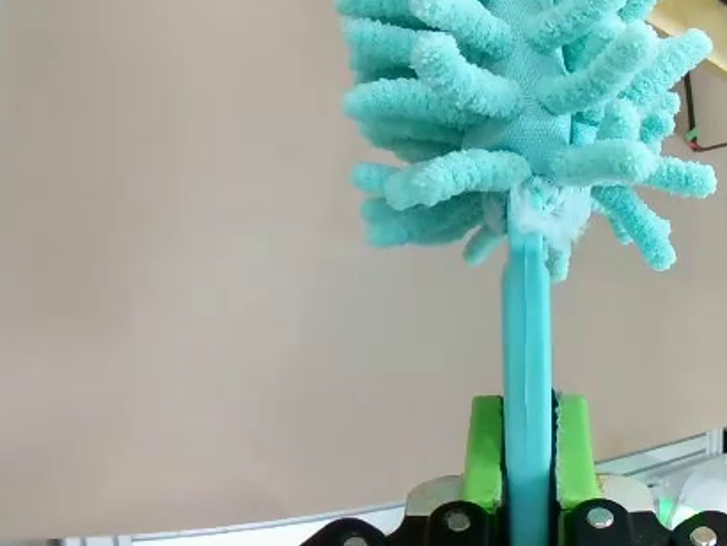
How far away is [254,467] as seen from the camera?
428 mm

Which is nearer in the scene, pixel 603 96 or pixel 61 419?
pixel 603 96

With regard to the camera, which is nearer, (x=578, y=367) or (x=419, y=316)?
(x=419, y=316)

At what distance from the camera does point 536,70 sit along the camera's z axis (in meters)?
0.119

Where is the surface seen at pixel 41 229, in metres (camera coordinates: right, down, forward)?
(-0.202, -0.026, 0.368)

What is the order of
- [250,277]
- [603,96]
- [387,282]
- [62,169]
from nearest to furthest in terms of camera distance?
[603,96], [62,169], [250,277], [387,282]

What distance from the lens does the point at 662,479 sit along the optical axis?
0.903m

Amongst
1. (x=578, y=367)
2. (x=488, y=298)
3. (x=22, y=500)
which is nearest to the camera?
(x=22, y=500)

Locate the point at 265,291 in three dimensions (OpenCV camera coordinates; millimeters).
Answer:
(-69, 13, 445)

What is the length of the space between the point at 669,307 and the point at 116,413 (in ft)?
2.025

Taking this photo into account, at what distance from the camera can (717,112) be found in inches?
32.58

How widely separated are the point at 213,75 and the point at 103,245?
14.2 centimetres

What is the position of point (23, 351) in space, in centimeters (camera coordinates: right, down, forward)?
(-20.9, 4.8, 35.5)

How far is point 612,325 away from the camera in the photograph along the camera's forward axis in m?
0.644

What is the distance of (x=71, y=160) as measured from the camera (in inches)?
14.94

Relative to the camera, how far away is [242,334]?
1.420ft

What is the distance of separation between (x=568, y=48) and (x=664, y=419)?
2.244 feet

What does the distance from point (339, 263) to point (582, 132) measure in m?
0.364

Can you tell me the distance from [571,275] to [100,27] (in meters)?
0.477

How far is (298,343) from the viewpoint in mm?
456

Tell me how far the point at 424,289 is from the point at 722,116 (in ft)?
2.063

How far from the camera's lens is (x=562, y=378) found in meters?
0.596

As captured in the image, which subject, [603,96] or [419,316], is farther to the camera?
[419,316]
